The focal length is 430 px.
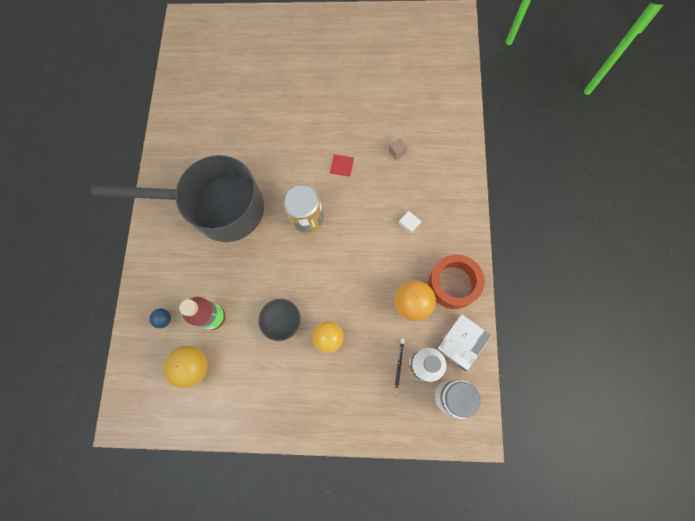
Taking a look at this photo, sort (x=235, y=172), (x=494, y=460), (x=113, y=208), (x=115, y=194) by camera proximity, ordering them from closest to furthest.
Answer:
(x=494, y=460) → (x=115, y=194) → (x=235, y=172) → (x=113, y=208)

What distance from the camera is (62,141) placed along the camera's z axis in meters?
1.775

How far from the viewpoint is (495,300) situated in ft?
5.015

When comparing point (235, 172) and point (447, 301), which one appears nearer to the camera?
point (447, 301)

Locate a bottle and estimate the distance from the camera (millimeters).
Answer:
(427, 365), 760 millimeters

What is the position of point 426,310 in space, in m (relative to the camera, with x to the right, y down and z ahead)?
(0.157, 0.099, 0.853)

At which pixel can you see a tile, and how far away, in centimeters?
(341, 165), 101.1 centimeters

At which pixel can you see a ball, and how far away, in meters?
(160, 318), 0.897 meters

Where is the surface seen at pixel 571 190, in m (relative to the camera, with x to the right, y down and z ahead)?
(0.843, -0.264, 1.624)

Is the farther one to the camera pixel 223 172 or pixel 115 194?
pixel 223 172

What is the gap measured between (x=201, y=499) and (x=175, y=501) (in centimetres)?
8.9

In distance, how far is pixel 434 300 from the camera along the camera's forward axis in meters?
0.867

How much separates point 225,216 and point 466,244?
0.548 meters

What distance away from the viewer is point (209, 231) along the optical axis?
2.951 feet

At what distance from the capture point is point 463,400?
0.755 m

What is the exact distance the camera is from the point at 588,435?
4.601 ft

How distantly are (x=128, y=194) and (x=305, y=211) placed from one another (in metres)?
0.376

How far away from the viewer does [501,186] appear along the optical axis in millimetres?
1640

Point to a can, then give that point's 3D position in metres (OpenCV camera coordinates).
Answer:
(304,208), at (-0.087, -0.105, 0.872)

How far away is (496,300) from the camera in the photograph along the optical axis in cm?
152.8

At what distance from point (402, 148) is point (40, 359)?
1480mm
